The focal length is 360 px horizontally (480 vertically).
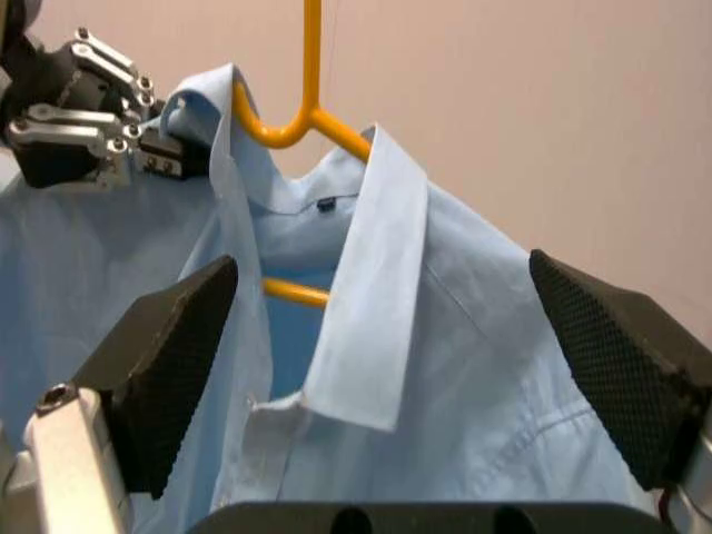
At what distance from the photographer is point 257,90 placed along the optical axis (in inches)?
28.08
